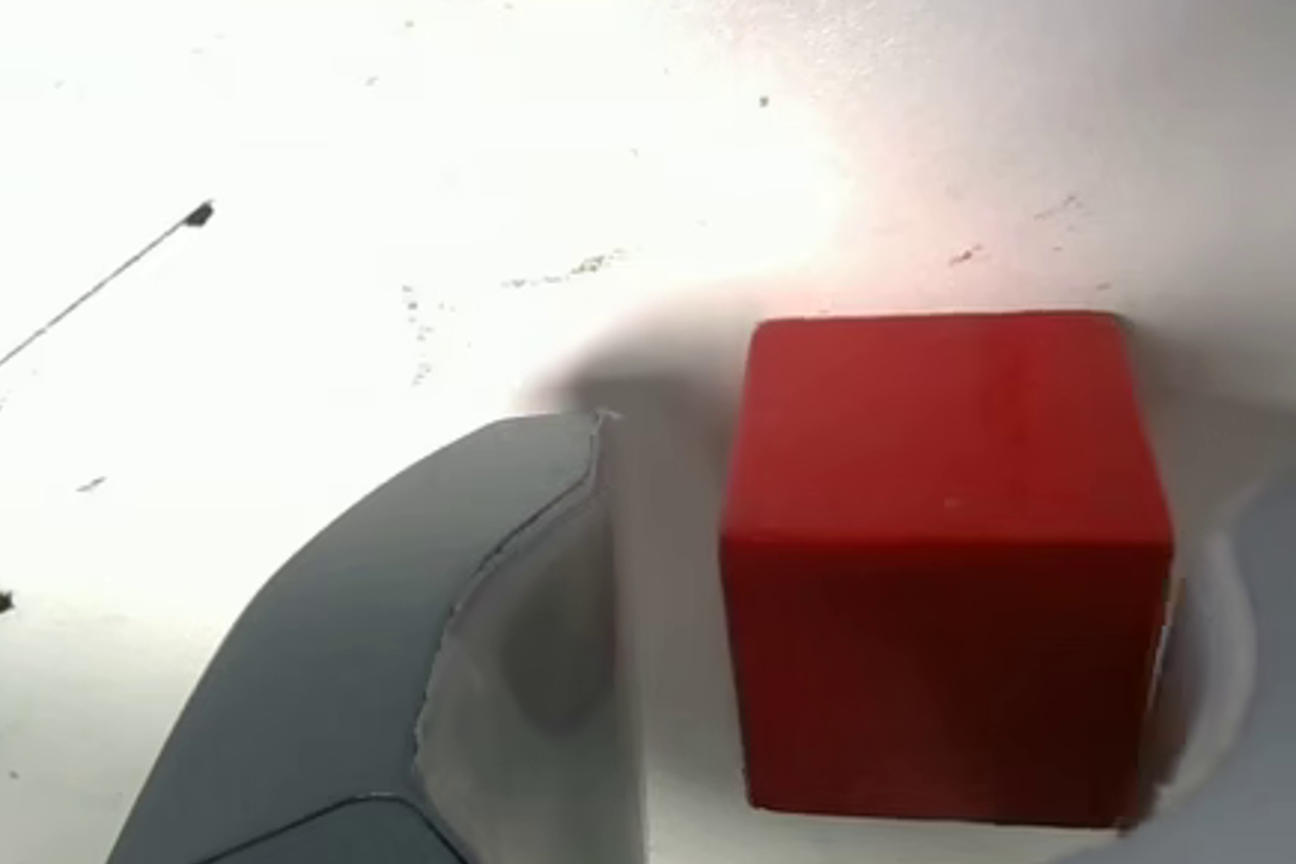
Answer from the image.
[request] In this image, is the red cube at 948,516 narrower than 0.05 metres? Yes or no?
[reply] yes
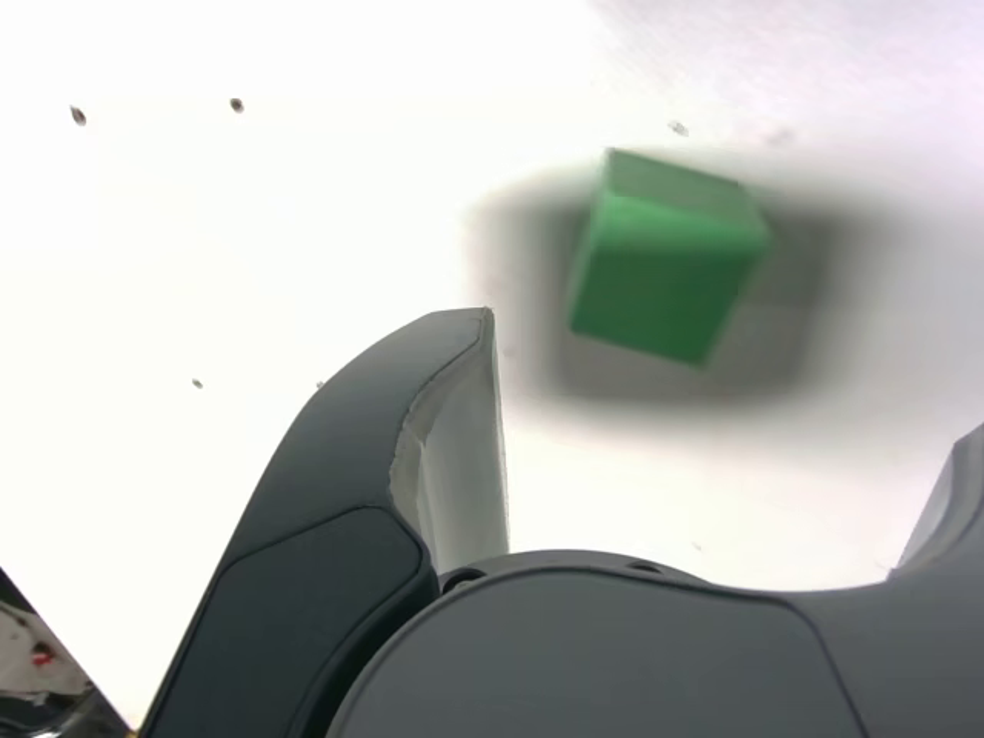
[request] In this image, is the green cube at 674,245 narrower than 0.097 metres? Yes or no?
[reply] yes
